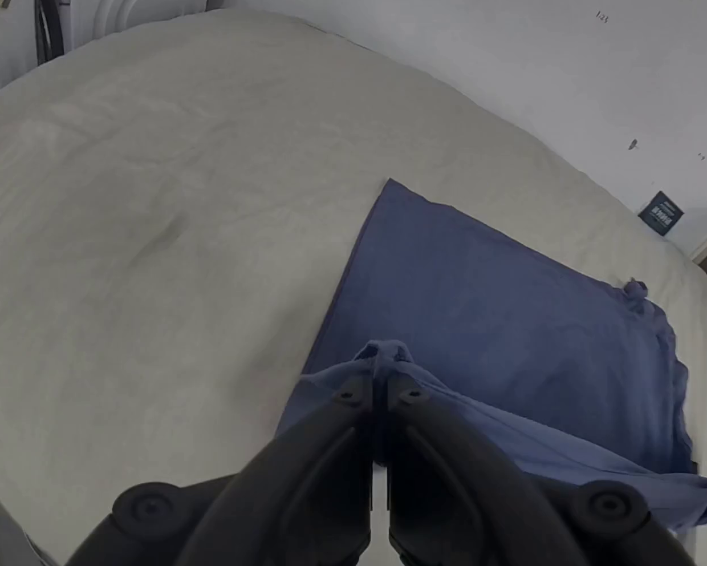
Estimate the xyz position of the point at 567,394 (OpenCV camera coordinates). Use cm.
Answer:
(24.2, 13.7, 30.9)

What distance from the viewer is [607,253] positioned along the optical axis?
52.9cm

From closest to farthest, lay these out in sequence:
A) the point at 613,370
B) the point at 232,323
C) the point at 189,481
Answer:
the point at 189,481
the point at 232,323
the point at 613,370

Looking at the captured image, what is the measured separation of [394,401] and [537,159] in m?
0.841

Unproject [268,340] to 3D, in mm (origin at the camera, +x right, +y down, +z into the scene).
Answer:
(-70, 48, 261)

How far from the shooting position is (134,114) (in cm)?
35.5

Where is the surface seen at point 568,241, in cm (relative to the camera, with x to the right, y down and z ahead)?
(38.5, -6.7, 49.5)

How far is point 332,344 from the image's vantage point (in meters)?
0.274

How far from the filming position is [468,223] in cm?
41.8

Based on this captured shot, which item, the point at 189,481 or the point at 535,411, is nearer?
the point at 189,481

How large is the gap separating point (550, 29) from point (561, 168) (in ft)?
1.430

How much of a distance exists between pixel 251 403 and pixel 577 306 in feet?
1.410

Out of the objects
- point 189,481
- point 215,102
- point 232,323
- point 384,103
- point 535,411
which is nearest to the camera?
point 189,481

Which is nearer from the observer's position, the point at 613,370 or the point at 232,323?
the point at 232,323

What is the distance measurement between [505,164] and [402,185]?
1.059 ft

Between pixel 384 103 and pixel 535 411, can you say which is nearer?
pixel 535 411

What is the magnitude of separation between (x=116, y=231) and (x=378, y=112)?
0.477 m

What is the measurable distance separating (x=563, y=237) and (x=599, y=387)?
0.285 m

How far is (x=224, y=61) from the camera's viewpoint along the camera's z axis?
19.83 inches

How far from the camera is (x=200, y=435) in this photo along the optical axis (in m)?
0.205

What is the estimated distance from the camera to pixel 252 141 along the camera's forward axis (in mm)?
388

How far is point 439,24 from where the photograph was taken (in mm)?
744

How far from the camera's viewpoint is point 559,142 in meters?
0.859
